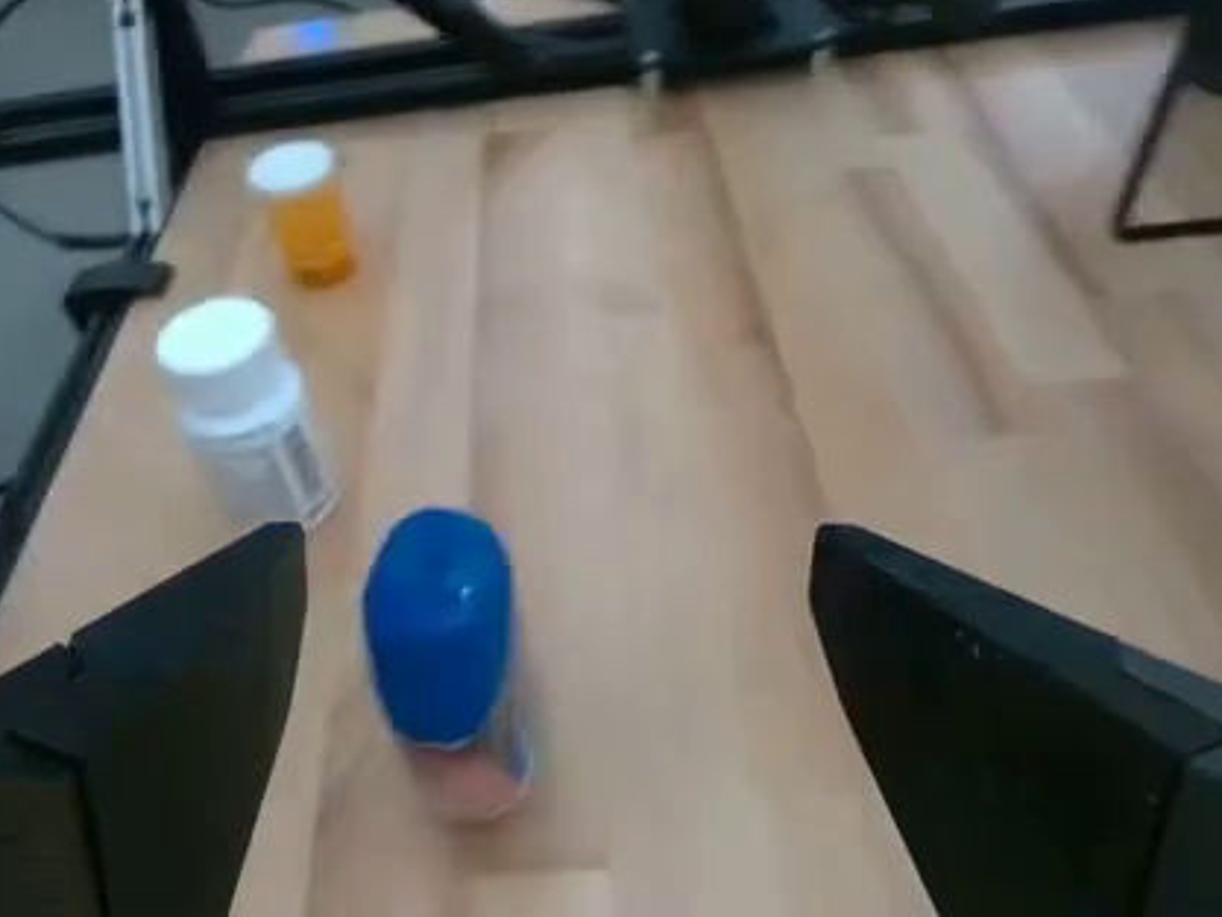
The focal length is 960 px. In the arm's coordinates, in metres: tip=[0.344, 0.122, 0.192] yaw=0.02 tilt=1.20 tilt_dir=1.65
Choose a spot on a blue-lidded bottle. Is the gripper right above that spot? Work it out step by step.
Blue-lidded bottle: pixel (438, 593)
Spot straight below the gripper: below the image
Gap right in the image ≈ -0.040 m
Gap up in the image ≈ 0.083 m
Image right, in the arm's axes = (cos(yaw), sin(yaw)) = (cos(0.02), sin(0.02)) = (1.000, 0.020)
Image up, in the arm's axes = (-sin(yaw), cos(yaw)) = (-0.020, 1.000)
Move = gap right · image right + gap up · image up = -0.040 · (1.000, 0.020) + 0.083 · (-0.020, 1.000) = (-0.042, 0.082) m
New position = tip + move = (0.344, 0.122) + (-0.042, 0.082) = (0.302, 0.204) m
Length of the move = √((-0.042)² + 0.082²) = 0.092 m
Lined up (within 0.02 m)? 0.092 ≥ 0.02, so no
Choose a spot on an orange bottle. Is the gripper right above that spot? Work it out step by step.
Orange bottle: pixel (294, 183)
Spot straight below the gripper: below the image
Gap right in the image ≈ -0.125 m
Gap up in the image ≈ 0.350 m
Image right, in the arm's axes = (cos(yaw), sin(yaw)) = (cos(0.02), sin(0.02)) = (1.000, 0.020)
Image up, in the arm's axes = (-sin(yaw), cos(yaw)) = (-0.020, 1.000)
Move = gap right · image right + gap up · image up = -0.125 · (1.000, 0.020) + 0.350 · (-0.020, 1.000) = (-0.132, 0.347) m
New position = tip + move = (0.344, 0.122) + (-0.132, 0.347) = (0.212, 0.469) m
Length of the move = √((-0.132)² + 0.347²) = 0.371 m
Lined up (within 0.02 m)? 0.371 ≥ 0.02, so no
